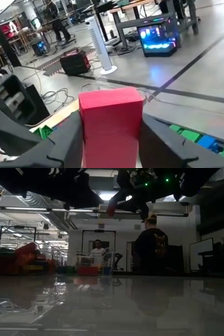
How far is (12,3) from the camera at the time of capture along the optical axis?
4.895m

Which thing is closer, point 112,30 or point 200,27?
point 200,27

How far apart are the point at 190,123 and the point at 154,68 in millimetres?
2619

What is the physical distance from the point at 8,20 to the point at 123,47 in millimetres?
3225

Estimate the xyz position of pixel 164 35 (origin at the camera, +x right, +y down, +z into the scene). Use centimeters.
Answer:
(82.7, -77.3, 326.5)

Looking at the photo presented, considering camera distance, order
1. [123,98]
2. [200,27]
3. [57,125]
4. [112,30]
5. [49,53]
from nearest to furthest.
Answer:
[123,98] < [57,125] < [200,27] < [112,30] < [49,53]

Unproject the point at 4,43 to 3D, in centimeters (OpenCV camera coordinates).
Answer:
(-273.5, -102.7, 467.8)

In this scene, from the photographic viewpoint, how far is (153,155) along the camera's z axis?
0.084m

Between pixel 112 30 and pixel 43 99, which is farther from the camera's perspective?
pixel 112 30

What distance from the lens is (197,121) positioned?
45.6 cm

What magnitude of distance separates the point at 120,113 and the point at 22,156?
0.164 feet

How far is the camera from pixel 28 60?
5.513 meters

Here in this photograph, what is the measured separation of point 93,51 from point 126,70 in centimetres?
152.6

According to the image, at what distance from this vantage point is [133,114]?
9.7 centimetres

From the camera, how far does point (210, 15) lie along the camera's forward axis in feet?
14.288

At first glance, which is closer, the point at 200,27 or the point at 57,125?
the point at 57,125

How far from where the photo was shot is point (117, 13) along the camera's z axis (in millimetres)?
4023

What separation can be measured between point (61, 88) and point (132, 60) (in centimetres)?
138.1

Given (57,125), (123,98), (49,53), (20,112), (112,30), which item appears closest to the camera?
(123,98)

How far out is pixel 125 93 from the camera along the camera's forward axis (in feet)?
0.330

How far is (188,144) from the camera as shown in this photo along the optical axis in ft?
0.230

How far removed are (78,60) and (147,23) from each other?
138.5 cm

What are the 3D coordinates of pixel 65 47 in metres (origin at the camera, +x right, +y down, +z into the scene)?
(-1.341, -1.032, 5.497)
